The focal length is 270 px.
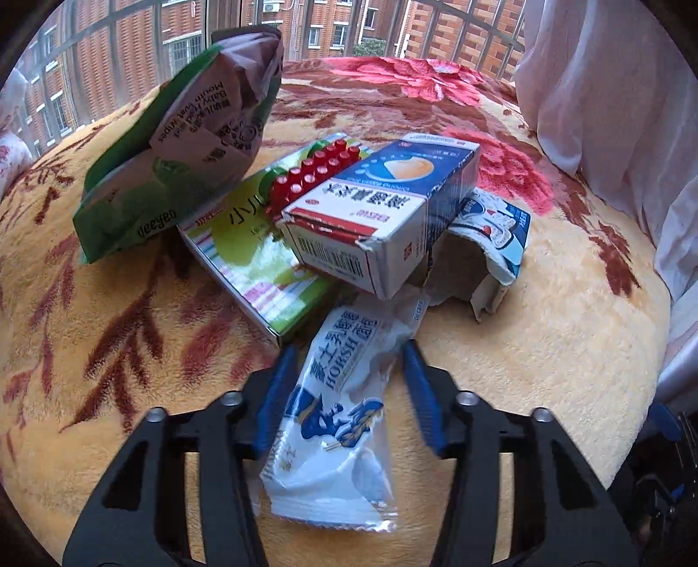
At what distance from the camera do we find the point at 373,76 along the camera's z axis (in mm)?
370

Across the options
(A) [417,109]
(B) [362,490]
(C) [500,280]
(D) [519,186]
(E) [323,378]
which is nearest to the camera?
(B) [362,490]

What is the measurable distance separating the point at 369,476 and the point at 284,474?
0.029 m

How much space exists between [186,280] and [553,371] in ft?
0.744

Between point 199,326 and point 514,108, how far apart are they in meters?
0.754

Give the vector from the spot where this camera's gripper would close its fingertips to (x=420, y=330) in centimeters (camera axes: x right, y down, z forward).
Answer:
(3.8, -0.9, 1.2)

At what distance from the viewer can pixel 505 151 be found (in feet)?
0.996

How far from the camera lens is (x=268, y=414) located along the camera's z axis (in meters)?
0.074

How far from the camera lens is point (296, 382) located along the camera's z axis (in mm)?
99

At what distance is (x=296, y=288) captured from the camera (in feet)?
0.390

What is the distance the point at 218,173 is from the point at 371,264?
0.334 ft

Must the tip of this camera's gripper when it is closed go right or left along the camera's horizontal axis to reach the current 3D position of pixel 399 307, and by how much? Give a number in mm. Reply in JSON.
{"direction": "right", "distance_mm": 22}

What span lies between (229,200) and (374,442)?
0.138m

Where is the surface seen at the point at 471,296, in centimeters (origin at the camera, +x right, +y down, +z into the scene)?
(7.3, 0.8, 15.2)

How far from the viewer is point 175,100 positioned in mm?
78

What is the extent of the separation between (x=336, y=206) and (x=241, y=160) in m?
0.073

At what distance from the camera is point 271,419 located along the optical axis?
75mm

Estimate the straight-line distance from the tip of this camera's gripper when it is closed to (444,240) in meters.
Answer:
0.076

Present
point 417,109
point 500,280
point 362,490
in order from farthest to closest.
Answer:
point 417,109 → point 500,280 → point 362,490

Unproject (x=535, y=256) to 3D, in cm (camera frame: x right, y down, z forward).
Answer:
(16.5, -2.5, 19.9)

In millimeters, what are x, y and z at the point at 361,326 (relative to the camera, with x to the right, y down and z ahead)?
(4, 18, 111)

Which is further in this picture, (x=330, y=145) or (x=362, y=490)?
(x=330, y=145)

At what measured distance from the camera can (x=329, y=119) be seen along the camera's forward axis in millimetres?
261

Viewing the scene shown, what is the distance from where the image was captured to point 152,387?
100mm

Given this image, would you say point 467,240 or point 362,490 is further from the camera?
point 467,240

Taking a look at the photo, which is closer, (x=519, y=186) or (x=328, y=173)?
(x=328, y=173)

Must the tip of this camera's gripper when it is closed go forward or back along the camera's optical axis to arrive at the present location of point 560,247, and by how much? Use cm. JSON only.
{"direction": "forward", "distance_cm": 8.3}
